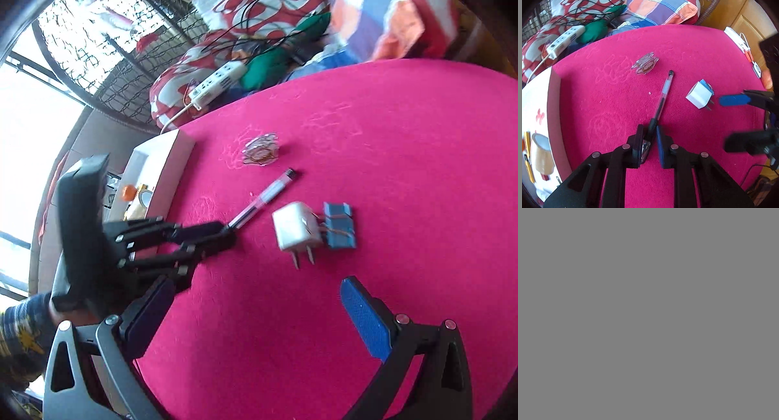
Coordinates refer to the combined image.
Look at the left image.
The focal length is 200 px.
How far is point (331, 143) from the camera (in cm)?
16.8
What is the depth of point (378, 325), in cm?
6.5
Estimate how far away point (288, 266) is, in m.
0.161
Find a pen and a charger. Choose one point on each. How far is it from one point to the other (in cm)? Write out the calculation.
Pen: at (262, 199), depth ≈ 19.0 cm
Charger: at (298, 229), depth ≈ 13.0 cm
Gap in the image plane ≈ 3.4 cm
Depth gap = 19.0 - 13.0 = 6.0 cm
Straight-line distance = sqrt(gap in the image plane^2 + depth gap^2) = sqrt(3.4^2 + 6.0^2) = 6.9 cm
